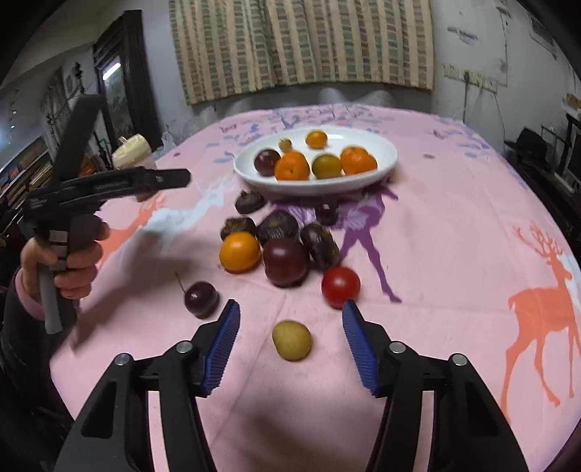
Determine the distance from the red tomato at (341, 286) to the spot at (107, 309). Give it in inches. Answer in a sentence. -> The distance of the red tomato at (341, 286) from the spot at (107, 309) is about 10.0 in.
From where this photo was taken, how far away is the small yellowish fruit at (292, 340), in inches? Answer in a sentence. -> Relative to the camera, the small yellowish fruit at (292, 340) sits at a depth of 5.1 in.
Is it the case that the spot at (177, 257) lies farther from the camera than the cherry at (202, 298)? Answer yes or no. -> Yes.
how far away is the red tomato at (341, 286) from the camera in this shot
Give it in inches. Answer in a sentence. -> In camera coordinates, the red tomato at (341, 286) has a depth of 6.1 in.
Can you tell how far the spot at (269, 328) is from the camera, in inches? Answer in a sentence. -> The estimated depth of the spot at (269, 328) from the camera is 6.3 in.
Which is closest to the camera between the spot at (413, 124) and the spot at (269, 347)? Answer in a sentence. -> Of the spot at (413, 124) and the spot at (269, 347), the lower depth value goes to the spot at (269, 347).
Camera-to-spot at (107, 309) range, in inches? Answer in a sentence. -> The spot at (107, 309) sits 7.3 in from the camera.
